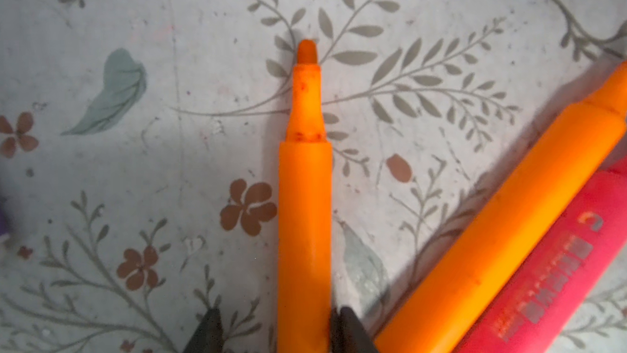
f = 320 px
the pink pen at (562,277) depth: 93mm
the orange pen at (304,234) forward offset from the fingertips along the gripper's pointing direction: 5mm
horizontal and vertical TCP correction for the orange pen at (304,234): Right 8mm, up 28mm
required lateral move for the pink pen at (562,277): Right
